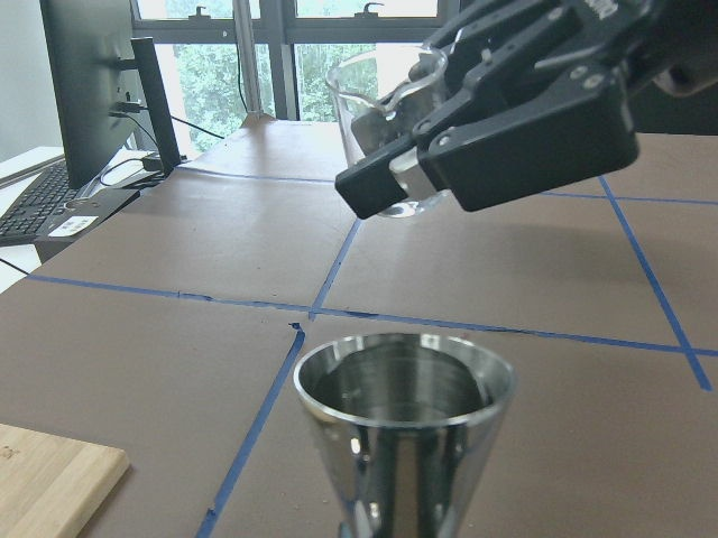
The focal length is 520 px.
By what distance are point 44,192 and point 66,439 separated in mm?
933

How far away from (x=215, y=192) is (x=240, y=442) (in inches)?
23.24

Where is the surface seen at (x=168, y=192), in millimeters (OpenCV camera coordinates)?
(-344, -144, 940)

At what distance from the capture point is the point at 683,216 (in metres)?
0.80

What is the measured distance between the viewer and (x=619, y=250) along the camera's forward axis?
719mm

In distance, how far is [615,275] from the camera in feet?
2.18

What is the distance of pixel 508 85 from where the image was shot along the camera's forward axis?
0.20 m

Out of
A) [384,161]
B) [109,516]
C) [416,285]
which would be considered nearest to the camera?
[384,161]

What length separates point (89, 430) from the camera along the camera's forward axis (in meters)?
0.46

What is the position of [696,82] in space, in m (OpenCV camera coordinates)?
(0.130, -0.073, 0.200)

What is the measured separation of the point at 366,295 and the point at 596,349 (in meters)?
0.26

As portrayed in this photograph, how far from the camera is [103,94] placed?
94.0 centimetres

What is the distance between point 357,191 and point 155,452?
1.060 ft

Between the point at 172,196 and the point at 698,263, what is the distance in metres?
0.82

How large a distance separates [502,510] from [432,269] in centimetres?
35.1

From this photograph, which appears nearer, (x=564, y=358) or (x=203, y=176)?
(x=564, y=358)

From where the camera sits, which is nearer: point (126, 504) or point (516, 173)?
point (516, 173)

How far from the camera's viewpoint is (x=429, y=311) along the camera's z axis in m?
0.61

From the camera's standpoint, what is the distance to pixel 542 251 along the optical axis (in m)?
0.72

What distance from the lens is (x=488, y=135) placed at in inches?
7.29

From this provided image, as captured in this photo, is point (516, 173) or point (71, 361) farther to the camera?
point (71, 361)

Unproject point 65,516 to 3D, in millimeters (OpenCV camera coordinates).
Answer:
(-209, 174, 368)

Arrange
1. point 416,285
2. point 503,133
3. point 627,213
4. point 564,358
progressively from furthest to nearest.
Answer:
point 627,213 → point 416,285 → point 564,358 → point 503,133
